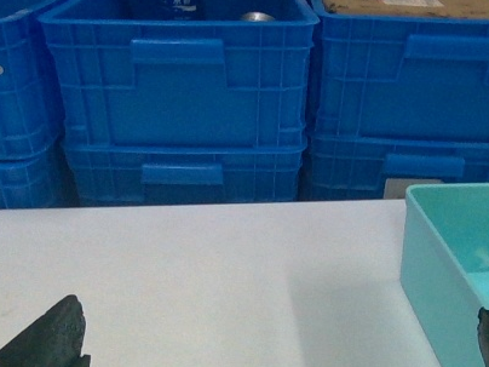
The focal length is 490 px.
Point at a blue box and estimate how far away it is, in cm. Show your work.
Location: (214, 81)
Edge pixels: (54, 58), (307, 61)
Apparent size = √((307 − 54)² + (61 − 58)²) = 253 px
Real size ≈ 29.1 cm
Distance = focal length × real size ÷ apparent size = 490 × 29.1 ÷ 253 = 56.4 cm
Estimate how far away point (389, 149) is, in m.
0.656
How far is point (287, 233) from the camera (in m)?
0.552
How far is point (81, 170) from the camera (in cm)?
63.5
